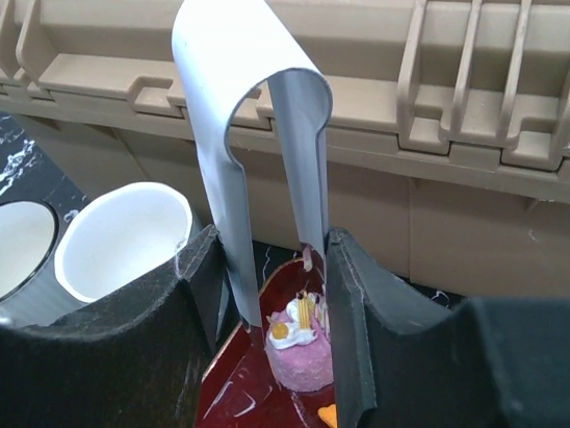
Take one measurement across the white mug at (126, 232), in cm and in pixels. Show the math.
Actual size ≈ 8.2 cm
Endpoints: (55, 272), (186, 199)
Apparent size = √((186 − 55)² + (272 − 199)²) = 150 px
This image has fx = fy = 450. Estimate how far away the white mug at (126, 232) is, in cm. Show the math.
Distance from the camera = focal length × actual size ÷ apparent size = 450 × 8.2 ÷ 150 = 24.6 cm
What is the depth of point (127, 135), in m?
0.301
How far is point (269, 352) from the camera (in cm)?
28.4
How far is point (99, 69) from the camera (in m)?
0.238
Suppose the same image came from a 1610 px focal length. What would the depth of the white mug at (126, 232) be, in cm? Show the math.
Distance from the camera = focal length × actual size ÷ apparent size = 1610 × 8.2 ÷ 150 = 88.0 cm
